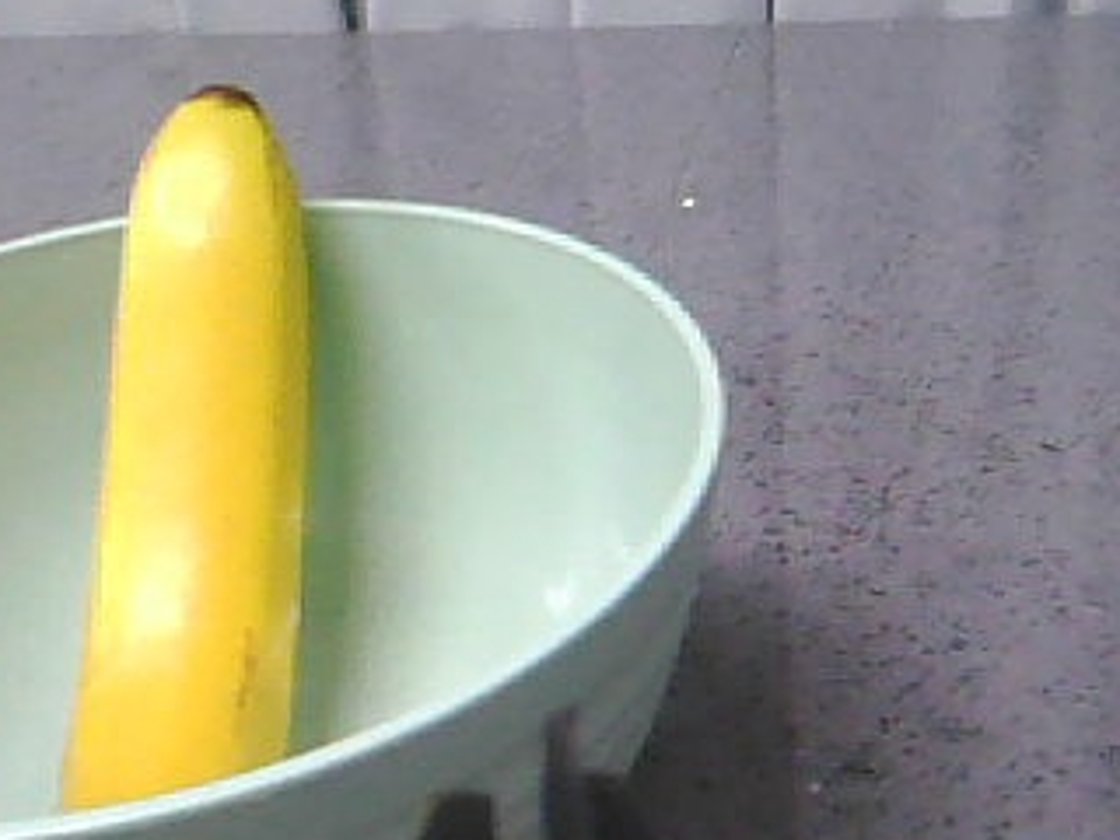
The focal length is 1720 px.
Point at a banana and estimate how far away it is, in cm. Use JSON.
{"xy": [201, 470], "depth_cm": 32.2}
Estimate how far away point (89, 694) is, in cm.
30.9
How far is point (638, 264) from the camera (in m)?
0.565
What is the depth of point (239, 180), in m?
0.347
